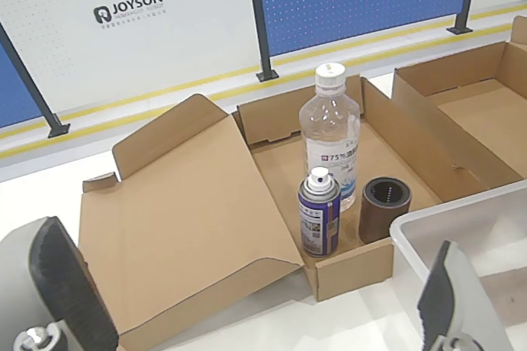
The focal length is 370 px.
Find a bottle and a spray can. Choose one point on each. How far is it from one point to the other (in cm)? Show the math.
Bottle: at (329, 118), depth: about 37.9 cm
Spray can: at (319, 194), depth: about 36.8 cm
Gap in the image plane: about 8.1 cm
Depth gap = 37.9 - 36.8 = 1.1 cm
Total distance = sqrt(gap in the image plane^2 + depth gap^2) = sqrt(8.1^2 + 1.1^2) = 8.2 cm
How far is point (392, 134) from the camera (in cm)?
53.7
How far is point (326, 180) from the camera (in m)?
0.367
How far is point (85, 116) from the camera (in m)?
2.528
